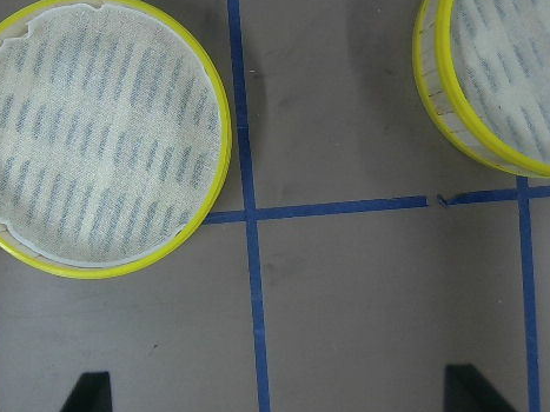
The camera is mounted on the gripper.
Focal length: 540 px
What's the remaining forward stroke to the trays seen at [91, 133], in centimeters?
29.2

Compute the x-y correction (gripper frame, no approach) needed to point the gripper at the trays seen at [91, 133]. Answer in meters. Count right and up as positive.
-0.129, 0.070

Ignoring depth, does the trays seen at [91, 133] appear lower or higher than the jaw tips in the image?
higher

